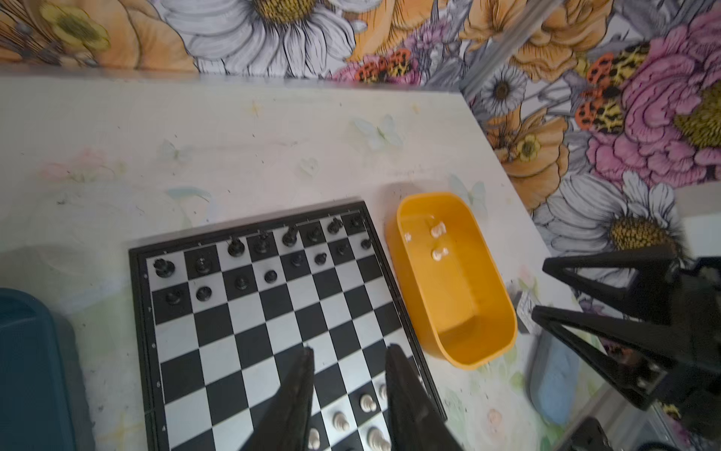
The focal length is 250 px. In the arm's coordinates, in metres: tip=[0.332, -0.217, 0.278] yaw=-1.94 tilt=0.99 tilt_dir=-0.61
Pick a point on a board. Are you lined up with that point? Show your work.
Board: pixel (249, 344)
Where the gripper would land if it went straight down: (276, 360)
Offset right in the image ≈ -0.033 m
Offset up in the image ≈ 0.016 m
Image right, in the arm's axes = (cos(yaw), sin(yaw)) = (cos(-1.94), sin(-1.94)) = (-0.361, -0.933)
Image up, in the arm's axes = (-sin(yaw), cos(yaw)) = (0.933, -0.361)
Move = offset right × image right + offset up × image up = -0.033 × (-0.361, -0.933) + 0.016 × (0.933, -0.361) = (0.027, 0.025) m
Target = tip + move = (0.332, -0.217) + (0.027, 0.025) = (0.359, -0.192) m
Length of the move = √(0.027² + 0.025²) = 0.037 m
Lined up (within 0.02 m)? 0.037 ≥ 0.02, so no
